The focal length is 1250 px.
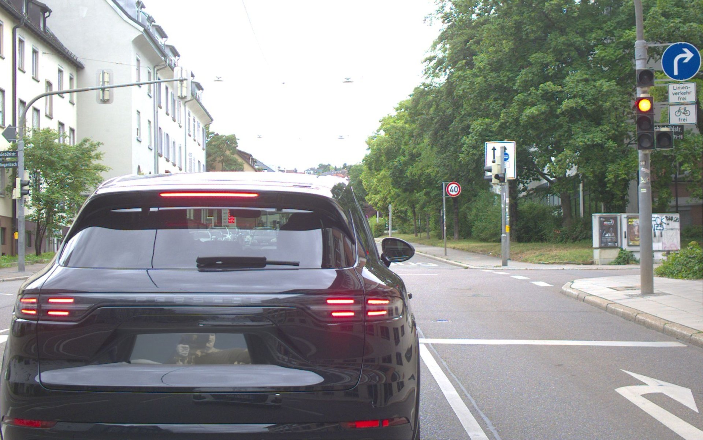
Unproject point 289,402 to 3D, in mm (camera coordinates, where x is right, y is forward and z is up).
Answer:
(-255, 5375, -793)

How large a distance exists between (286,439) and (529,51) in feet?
130

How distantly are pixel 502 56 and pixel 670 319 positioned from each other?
29011 mm

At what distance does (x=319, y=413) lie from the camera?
17.2 ft

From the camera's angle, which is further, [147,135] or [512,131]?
[147,135]

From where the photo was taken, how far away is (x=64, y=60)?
206 ft

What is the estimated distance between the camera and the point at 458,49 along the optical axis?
167ft

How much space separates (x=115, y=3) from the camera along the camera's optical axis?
68721 mm

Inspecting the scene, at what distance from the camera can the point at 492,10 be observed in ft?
178

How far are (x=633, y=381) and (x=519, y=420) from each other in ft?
8.21

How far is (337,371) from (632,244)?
106 feet

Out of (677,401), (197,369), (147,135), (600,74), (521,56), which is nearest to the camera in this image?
(197,369)

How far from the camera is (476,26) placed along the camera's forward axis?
53490 mm

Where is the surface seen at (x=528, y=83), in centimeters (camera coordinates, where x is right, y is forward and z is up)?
(604, 4222, 441)

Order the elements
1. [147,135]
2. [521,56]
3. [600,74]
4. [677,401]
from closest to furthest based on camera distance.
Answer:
[677,401] → [600,74] → [521,56] → [147,135]

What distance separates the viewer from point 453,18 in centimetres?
5305

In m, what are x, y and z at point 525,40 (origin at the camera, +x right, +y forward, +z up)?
(6.40, 45.51, 6.32)

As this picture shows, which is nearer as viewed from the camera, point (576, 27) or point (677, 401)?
point (677, 401)

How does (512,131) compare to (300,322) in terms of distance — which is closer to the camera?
(300,322)

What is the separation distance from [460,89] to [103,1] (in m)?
24.5

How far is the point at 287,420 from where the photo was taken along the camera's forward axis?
5277mm

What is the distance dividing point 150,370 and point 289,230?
842 mm

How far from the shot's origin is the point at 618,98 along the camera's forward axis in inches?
1577
